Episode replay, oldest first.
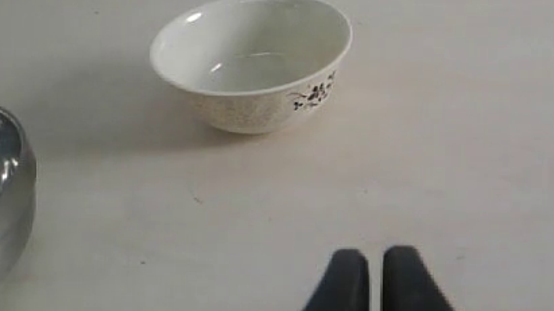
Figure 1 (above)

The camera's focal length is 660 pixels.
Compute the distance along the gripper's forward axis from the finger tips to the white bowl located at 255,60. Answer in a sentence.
The remaining forward travel before the fingers are even with the white bowl located at 255,60 is 35.8 centimetres.
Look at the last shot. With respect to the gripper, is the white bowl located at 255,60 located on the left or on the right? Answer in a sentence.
The white bowl located at 255,60 lies to the gripper's left.
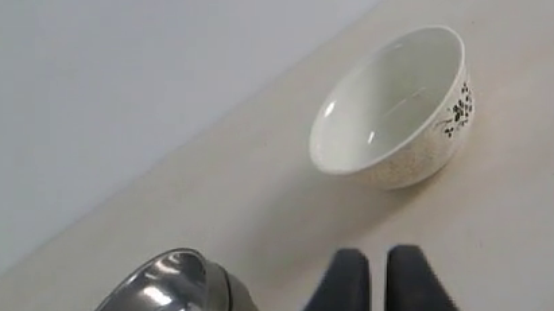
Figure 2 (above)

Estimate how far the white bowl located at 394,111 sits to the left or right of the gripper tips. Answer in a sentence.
The left/right gap between the gripper fingers and the white bowl located at 394,111 measures 1.6 centimetres to the right.
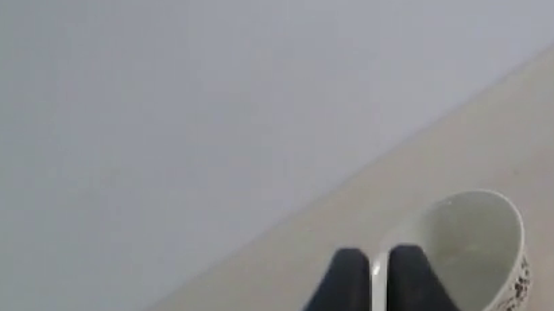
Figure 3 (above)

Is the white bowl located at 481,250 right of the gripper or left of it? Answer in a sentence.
The white bowl located at 481,250 is positioned to the gripper's right.
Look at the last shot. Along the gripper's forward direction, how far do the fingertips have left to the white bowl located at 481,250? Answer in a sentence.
The remaining forward travel before the fingers are even with the white bowl located at 481,250 is 31.4 centimetres.
